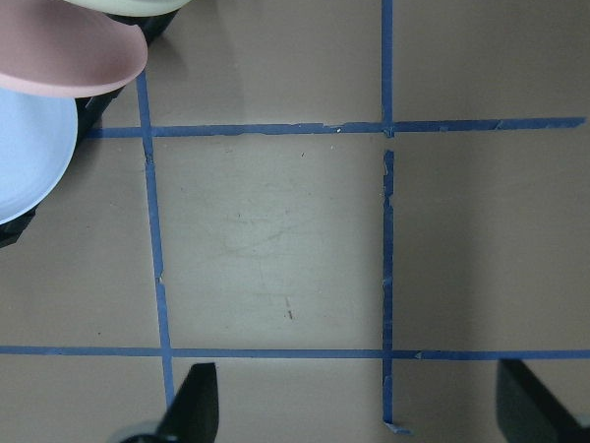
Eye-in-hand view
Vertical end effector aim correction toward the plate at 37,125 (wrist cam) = up
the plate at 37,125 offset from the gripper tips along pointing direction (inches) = 11.2
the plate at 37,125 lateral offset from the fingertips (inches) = 11.1 left
